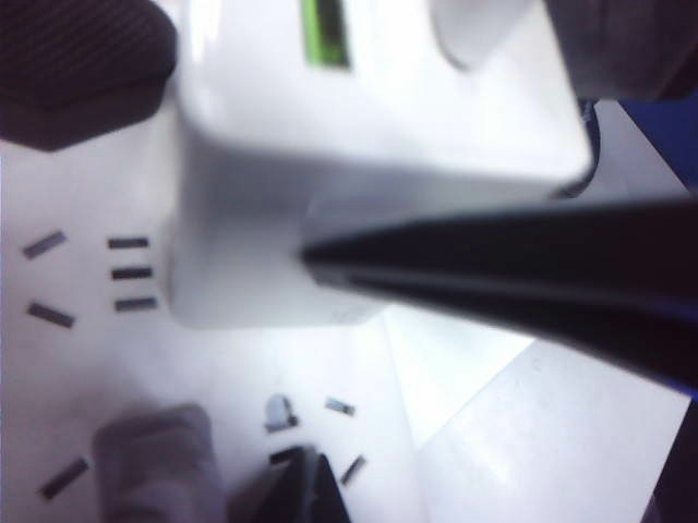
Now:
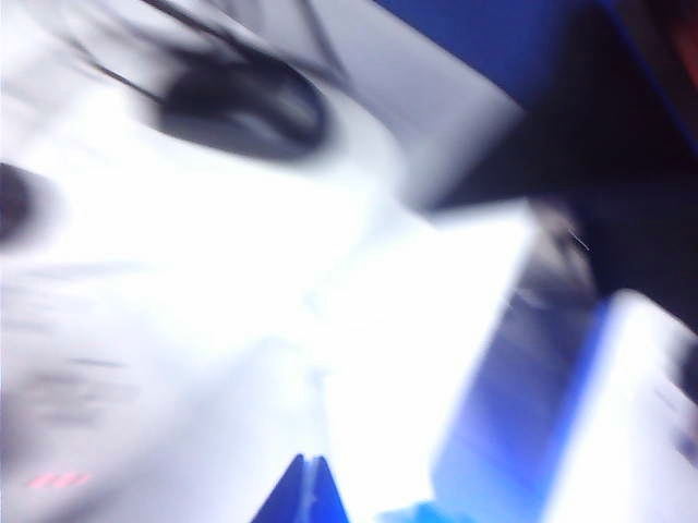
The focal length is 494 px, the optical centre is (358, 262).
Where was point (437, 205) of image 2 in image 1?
moved
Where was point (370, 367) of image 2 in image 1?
[549, 457]
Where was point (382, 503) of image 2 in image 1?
out of view
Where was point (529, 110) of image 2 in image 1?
moved
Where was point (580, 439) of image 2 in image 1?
out of view
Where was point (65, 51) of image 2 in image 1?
out of view
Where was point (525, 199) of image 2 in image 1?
moved
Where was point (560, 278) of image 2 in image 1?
out of view
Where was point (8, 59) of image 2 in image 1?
out of view
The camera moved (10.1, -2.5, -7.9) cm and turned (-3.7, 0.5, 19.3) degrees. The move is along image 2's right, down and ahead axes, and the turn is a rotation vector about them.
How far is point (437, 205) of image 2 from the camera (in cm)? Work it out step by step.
Same point in image 1: it moved, so can't triangulate
Depth ≈ 15.6 cm
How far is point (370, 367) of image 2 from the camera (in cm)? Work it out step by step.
Same point in image 1: (549, 457)
Lens distortion: small
Without the rotation = (549, 457) rotated by (3.7, -0.5, -19.3) degrees = (588, 350)
Shift in x = 588 - 370 = 218 px
Pixels from centre = 588 - 358 = 230 px
Depth = (focal length * move right - pixels from centre * move ahead) / shift = (494 * 10.1 - 230 * (-7.9)) / 218 = (4989.4 - (-1817)) / 218 = 6806.4 / 218 = 31.2 cm
